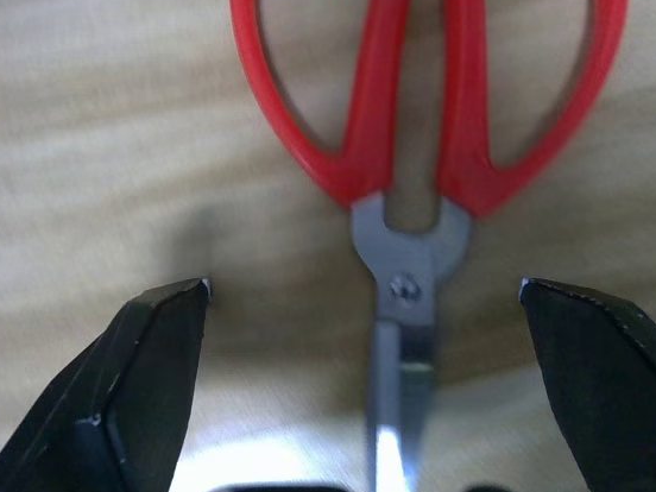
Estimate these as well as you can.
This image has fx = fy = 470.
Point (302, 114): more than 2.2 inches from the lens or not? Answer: yep
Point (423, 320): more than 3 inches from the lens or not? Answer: yep
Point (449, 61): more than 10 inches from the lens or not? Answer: nope
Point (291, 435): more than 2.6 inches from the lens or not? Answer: yep
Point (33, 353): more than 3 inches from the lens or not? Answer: yep
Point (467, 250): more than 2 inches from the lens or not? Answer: yep
